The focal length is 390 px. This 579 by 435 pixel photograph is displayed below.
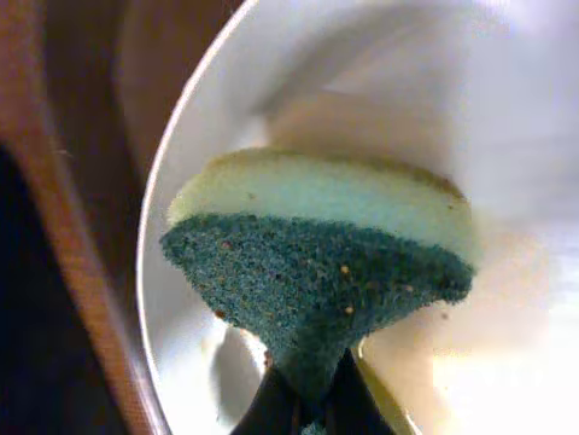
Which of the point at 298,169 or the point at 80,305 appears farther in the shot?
the point at 80,305

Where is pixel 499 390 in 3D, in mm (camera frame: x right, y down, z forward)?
(51, 42, 90)

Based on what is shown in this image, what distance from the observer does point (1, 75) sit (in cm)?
13.8

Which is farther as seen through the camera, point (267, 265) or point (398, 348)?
point (398, 348)

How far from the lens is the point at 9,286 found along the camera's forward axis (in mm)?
134

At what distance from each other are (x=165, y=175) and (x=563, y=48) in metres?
0.086

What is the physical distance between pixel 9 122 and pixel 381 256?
143 mm

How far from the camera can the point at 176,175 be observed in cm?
9.5

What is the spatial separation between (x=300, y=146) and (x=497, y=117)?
0.140 ft

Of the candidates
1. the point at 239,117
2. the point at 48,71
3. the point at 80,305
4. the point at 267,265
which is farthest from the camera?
the point at 80,305

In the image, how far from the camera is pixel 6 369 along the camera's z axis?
0.420ft

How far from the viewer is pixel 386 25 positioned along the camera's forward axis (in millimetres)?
76

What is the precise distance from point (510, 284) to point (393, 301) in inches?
1.24

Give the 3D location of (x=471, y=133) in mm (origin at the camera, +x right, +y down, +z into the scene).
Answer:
(37, -17, 77)

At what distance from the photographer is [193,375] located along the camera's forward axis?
11.2 cm

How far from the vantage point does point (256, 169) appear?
0.074 metres

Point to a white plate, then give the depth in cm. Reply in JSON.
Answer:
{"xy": [560, 145], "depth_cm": 7.0}

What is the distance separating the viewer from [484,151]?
0.252ft
